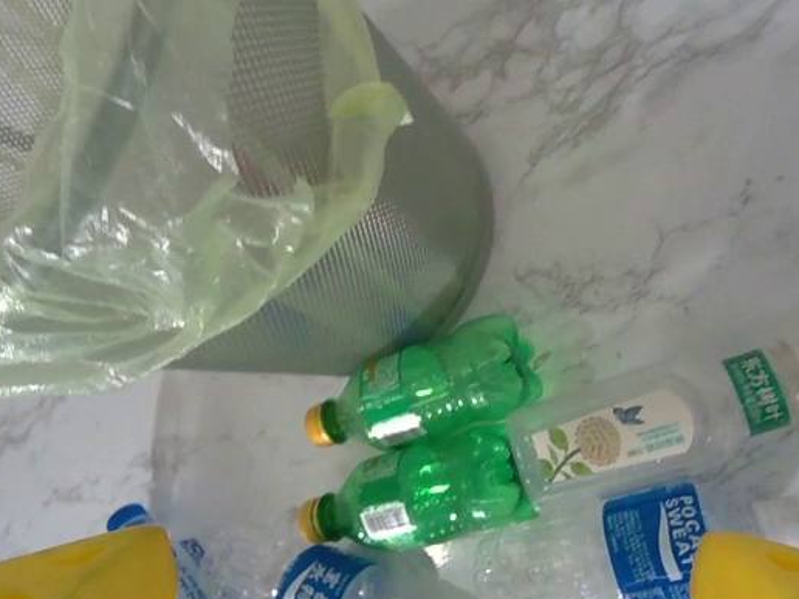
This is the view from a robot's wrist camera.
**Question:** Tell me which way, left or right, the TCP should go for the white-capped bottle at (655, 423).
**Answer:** right

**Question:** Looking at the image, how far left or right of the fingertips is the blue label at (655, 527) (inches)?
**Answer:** 4.1 in to the right

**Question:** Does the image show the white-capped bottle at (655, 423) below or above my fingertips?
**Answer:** above

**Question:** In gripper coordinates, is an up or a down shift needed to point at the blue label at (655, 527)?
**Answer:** down

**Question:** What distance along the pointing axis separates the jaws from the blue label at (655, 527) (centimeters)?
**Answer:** about 15.1 cm

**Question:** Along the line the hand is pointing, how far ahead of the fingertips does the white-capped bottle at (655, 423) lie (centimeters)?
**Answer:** about 17.8 cm

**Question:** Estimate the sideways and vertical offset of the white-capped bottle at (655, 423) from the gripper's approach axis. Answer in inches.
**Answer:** 4.2 in to the right / 3.6 in down

